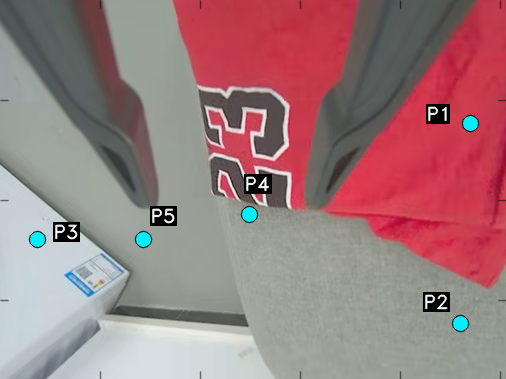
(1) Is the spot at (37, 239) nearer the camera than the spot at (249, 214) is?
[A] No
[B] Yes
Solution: [A]
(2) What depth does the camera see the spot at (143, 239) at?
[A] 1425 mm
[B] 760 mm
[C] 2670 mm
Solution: [B]
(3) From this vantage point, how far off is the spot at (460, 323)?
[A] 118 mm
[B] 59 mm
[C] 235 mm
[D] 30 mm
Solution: [C]
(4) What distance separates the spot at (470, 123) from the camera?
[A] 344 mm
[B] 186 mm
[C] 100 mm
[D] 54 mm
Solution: [B]
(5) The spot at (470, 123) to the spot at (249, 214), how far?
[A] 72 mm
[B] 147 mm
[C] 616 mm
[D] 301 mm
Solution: [B]
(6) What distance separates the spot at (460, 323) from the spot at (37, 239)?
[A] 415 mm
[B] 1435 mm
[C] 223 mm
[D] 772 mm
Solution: [D]
